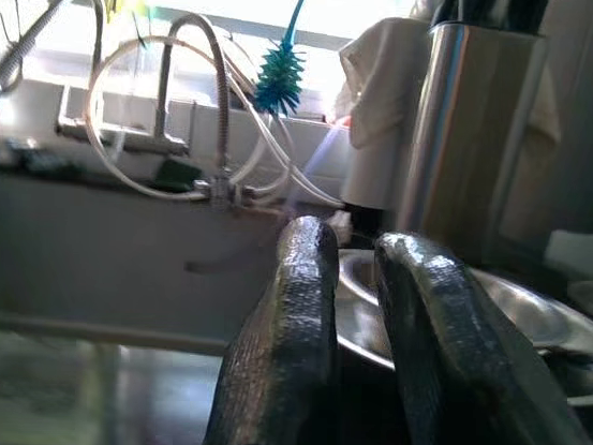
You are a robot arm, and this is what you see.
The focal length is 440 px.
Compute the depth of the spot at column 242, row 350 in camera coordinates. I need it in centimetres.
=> 6.1 cm
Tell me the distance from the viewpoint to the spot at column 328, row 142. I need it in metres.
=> 0.647 m
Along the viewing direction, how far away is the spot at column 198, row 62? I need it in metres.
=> 0.600 m
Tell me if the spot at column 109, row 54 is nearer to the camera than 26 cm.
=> No
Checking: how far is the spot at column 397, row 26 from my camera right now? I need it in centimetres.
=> 50.7 cm
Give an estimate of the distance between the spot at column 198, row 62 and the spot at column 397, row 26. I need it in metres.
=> 0.270 m
